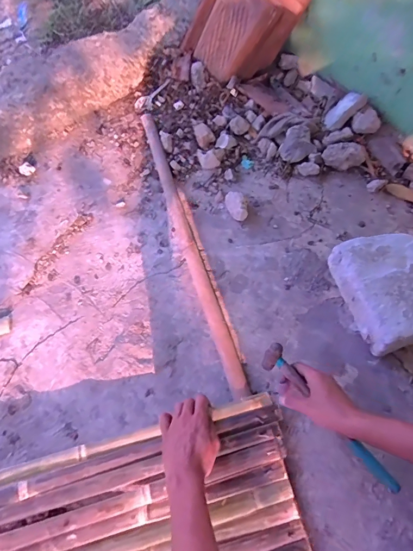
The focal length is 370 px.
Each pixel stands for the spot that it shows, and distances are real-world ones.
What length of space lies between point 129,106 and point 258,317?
0.824 meters

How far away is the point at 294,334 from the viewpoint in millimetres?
771

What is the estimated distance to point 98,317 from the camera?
0.834 metres

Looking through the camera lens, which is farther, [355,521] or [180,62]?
[180,62]

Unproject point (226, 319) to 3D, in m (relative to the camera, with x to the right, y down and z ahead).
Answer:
(0.044, 0.095, 0.804)

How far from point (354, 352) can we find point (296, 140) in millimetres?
574

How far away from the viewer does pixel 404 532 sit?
59.8 cm

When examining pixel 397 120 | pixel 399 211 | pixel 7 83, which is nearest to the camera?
pixel 399 211

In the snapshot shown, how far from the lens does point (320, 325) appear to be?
0.778m

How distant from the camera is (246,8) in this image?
104.3 cm

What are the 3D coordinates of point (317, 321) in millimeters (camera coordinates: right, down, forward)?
(234, 97, 785)

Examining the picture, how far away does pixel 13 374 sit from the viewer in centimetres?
77.7

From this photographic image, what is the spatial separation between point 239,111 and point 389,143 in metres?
0.431

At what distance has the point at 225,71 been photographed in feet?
4.019

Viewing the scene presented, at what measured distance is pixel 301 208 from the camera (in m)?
0.942

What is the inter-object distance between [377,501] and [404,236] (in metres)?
0.493

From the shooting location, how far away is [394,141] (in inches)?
38.06

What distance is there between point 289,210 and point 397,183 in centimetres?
28.2

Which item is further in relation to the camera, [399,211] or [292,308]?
[399,211]

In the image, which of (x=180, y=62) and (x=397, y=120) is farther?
(x=180, y=62)

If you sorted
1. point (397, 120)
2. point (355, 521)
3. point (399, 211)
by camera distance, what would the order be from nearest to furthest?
point (355, 521), point (399, 211), point (397, 120)

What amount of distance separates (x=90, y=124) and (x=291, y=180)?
64.5cm

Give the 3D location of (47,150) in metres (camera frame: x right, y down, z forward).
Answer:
(-0.475, -0.373, 1.113)
